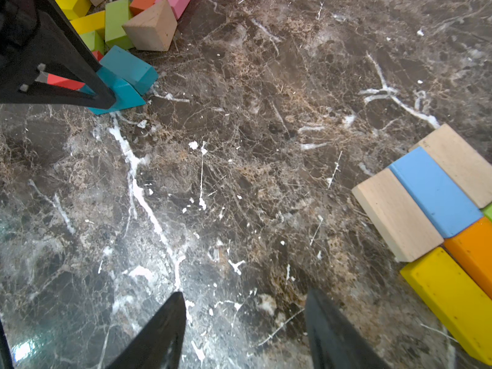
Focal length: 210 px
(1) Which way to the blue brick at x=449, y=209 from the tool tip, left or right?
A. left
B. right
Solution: B
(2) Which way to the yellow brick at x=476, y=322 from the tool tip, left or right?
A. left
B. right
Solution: B
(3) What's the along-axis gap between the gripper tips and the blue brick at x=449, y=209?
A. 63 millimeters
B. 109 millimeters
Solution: A
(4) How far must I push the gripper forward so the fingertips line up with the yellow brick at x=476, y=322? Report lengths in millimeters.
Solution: 18 millimeters
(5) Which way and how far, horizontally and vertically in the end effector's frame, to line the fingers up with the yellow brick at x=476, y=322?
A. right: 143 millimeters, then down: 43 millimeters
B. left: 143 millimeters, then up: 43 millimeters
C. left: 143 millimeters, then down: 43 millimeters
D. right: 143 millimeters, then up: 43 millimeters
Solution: A
